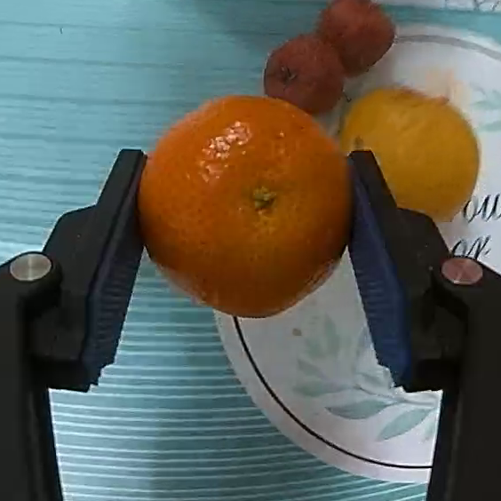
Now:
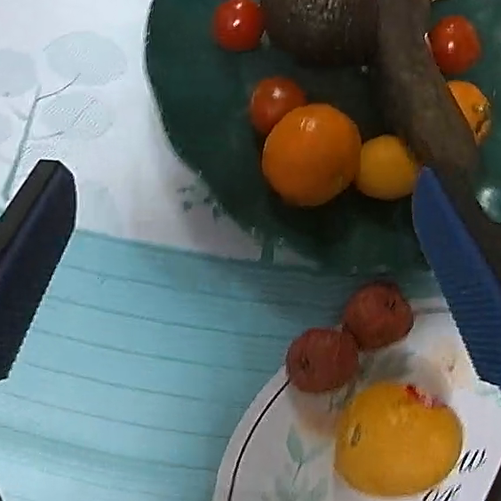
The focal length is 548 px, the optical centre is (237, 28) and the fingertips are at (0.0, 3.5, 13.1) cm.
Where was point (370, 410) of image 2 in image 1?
[368, 117]
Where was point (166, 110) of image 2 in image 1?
out of view
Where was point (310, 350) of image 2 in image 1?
[289, 59]
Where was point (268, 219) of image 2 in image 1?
out of view
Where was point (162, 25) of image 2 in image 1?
out of view
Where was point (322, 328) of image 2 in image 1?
[297, 35]
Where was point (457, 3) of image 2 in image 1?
out of view
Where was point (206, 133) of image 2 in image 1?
out of view
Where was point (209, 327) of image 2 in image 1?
[175, 64]
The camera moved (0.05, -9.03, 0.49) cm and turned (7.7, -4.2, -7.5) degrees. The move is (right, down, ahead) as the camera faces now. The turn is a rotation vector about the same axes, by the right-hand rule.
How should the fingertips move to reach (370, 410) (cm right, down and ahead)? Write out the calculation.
Match in image 1: (368, 117)
Lens distortion: too large to triangulate
Estimated depth ≈ 17.6 cm
Right of the camera ≈ 5.3 cm
Down from the camera ≈ 15.3 cm
Offset = (right, down, depth) - fingertips = (5.3, 15.3, 17.6) - (0.0, 3.5, 13.1) = (5.3, 11.8, 4.5) cm
Between the fingers? no
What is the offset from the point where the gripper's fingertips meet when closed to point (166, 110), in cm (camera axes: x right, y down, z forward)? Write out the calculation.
Match in image 1: out of view, so can't triangulate
Estimated depth ≈ 25.0 cm
Right of the camera = (x - centre x) · depth / focal length = (166 - 237) · 25.0 / 548 = -3.2 cm
Down from the camera = (y - centre y) · depth / focal length = (110 - 28) · 25.0 / 548 = 3.7 cm
Offset = (right, down, depth) - fingertips = (-3.2, 3.7, 25.0) - (0.0, 3.5, 13.1) = (-3.2, 0.2, 11.9) cm
Between the fingers? no
